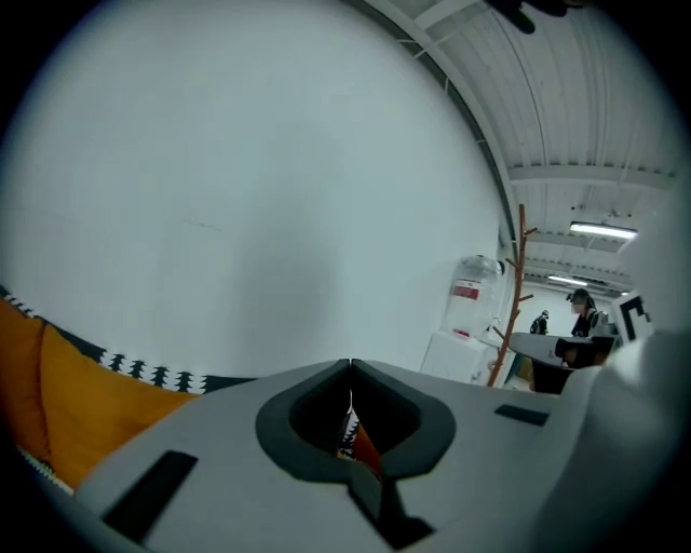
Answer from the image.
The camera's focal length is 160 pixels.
> If I'm looking through this camera, how far away is the surface at (482, 364)? A rough figure will do.
29 inches
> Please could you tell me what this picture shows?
It shows a wide-angle view from above a gripper in a white indoor space, with orange cushions on the left and a water bottle on a stand to the right.
> distance camera the surface at (233, 337)
A rough figure will do.
14 inches
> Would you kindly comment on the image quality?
The picture has strong fisheye distortion, with dark corners and a slightly soft, hazy look.
> What's the camera depth reading for the white wall at (271, 194)? A rough figure will do.
14 inches
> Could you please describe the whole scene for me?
A grey and black gripper fills the bottom of the view, facing a large plain white wall with orange cushions and black-and-white patterned fabric at the lower left. To the right there is a large clear water bottle on a white stand, next to a brown pole with short branch-like pegs. Further back, a person in a dark cap can be seen in a room with a white beamed ceiling and bright strip lights.
